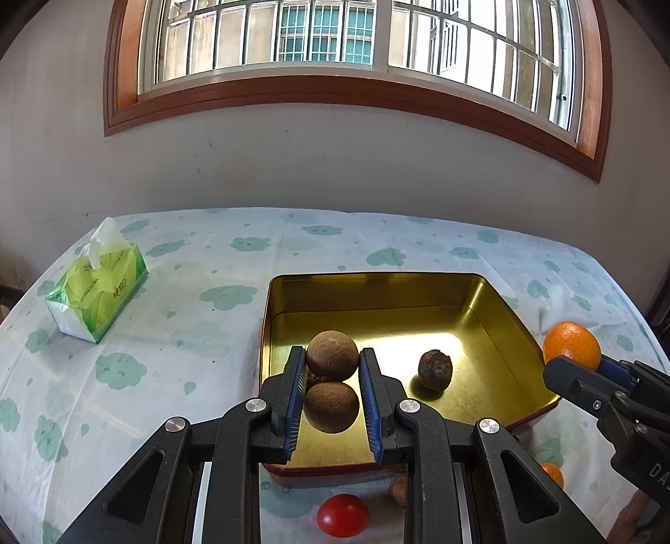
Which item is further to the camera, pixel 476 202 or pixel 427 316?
pixel 476 202

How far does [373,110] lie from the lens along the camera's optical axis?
1.684ft

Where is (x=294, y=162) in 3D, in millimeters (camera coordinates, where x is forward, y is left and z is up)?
(581, 94, 255)

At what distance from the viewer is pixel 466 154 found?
0.55 m

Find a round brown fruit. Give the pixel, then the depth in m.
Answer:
[332, 355], 0.110 m

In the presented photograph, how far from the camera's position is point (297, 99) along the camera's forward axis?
0.49 meters

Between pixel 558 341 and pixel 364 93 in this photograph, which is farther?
pixel 364 93

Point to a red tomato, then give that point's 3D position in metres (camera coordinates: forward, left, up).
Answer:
[343, 515], at (0.104, -0.006, -0.136)

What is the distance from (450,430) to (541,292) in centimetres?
41.9

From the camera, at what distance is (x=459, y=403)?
195mm

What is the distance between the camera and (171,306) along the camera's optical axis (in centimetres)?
27.0

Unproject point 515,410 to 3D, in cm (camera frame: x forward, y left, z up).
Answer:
(18.2, -17.0, -12.6)

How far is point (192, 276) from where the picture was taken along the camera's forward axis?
320 mm

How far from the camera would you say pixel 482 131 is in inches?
20.36

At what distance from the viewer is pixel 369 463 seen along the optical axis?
11.3 cm

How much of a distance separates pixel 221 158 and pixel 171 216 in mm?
197

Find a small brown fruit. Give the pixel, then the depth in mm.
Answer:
[398,489], 122 mm

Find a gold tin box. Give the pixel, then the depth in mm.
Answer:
(495, 339), 250 mm

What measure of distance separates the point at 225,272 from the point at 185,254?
0.312ft

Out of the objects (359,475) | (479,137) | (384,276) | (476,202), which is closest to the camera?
(359,475)

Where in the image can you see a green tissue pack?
[98, 295]

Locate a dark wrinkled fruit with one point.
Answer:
[435, 369]

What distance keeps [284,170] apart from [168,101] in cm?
36.9
